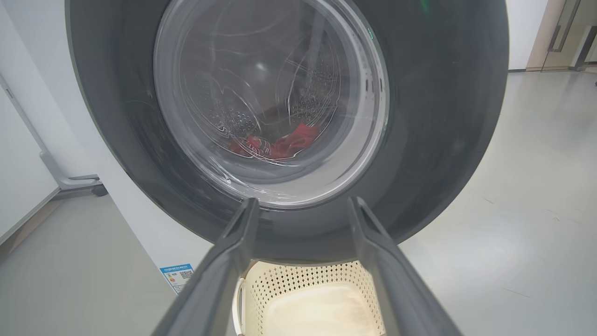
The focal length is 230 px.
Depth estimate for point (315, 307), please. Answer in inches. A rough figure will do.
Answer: roughly 20 inches
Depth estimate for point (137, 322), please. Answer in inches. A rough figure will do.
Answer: roughly 20 inches
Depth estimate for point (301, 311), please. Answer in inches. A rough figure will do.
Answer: roughly 20 inches
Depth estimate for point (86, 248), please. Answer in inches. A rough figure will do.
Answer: roughly 27 inches
